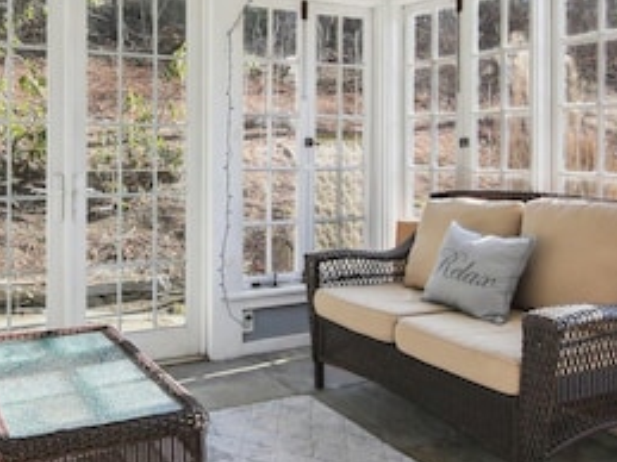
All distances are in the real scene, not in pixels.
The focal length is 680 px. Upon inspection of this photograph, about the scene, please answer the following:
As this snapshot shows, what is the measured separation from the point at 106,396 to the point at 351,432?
132cm

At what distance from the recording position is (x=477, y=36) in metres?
3.85

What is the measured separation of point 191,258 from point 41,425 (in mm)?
2175

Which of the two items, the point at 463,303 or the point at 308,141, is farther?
the point at 308,141

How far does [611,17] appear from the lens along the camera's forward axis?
328 cm

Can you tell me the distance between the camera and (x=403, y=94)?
4.36 metres

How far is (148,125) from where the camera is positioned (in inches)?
140

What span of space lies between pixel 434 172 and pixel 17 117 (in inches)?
94.5

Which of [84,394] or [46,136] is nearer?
[84,394]

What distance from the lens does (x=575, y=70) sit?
3.45m

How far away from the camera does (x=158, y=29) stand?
3531 millimetres

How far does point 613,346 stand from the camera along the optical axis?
258 cm

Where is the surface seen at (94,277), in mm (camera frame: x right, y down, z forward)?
(-1138, 235, 3513)

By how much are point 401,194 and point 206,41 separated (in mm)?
1588

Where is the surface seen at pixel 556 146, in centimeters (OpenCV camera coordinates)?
(120, -44, 356)

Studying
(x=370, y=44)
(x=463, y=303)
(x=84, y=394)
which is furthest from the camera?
(x=370, y=44)

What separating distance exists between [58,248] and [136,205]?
472mm

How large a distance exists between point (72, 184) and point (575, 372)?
2.35 m

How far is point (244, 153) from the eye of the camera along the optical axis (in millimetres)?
3865

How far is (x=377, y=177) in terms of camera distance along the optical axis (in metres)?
4.39

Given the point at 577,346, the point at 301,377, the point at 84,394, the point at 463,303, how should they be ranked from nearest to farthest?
the point at 84,394, the point at 577,346, the point at 463,303, the point at 301,377

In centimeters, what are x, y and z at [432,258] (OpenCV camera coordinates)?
(56, 11, 340)

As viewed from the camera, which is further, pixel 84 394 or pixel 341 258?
pixel 341 258
